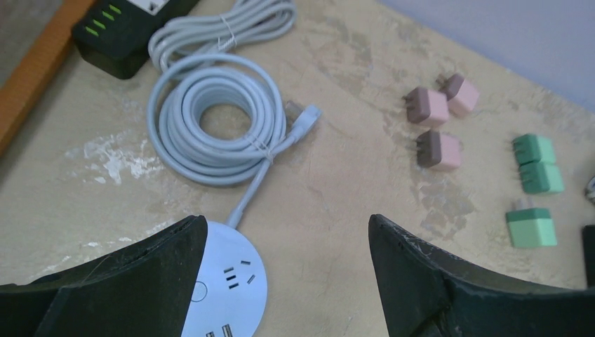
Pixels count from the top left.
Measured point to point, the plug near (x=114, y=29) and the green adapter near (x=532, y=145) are 517 millimetres apart.
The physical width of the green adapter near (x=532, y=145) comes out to 52 millimetres.
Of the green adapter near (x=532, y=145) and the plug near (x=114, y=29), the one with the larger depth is the green adapter.
